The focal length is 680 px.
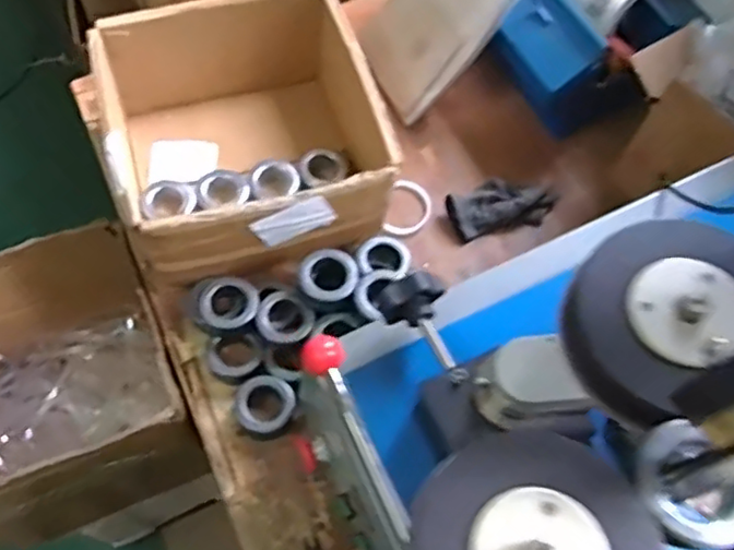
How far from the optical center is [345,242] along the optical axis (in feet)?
2.898

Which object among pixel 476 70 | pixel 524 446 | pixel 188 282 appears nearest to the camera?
pixel 524 446

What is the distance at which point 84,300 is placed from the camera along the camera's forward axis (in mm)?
1020

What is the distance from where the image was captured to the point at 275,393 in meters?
0.805

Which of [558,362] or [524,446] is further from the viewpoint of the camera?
[558,362]

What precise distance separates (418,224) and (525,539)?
2.044 ft

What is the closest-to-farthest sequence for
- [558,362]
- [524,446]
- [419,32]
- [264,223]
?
1. [524,446]
2. [558,362]
3. [264,223]
4. [419,32]

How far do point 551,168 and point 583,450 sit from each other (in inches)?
28.38

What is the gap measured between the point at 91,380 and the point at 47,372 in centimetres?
13.3

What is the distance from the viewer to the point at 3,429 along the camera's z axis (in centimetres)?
101.3

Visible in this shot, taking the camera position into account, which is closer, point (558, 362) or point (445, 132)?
point (558, 362)

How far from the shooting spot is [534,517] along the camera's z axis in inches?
14.74

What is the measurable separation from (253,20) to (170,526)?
3.147 feet

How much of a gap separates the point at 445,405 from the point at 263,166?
479 millimetres

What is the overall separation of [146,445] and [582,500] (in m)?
0.622

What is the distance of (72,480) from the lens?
85.1cm

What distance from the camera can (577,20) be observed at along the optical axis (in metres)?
0.886

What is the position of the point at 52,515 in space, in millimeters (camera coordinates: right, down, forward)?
(-435, 333, 922)

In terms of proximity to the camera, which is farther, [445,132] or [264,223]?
[445,132]

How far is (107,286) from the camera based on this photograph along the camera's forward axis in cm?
99.9

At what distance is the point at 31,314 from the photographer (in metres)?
1.010

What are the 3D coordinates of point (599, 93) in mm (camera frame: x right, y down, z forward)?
(326, -256, 959)

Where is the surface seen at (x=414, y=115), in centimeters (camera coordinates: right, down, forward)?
(7.2, -24.3, 102.6)
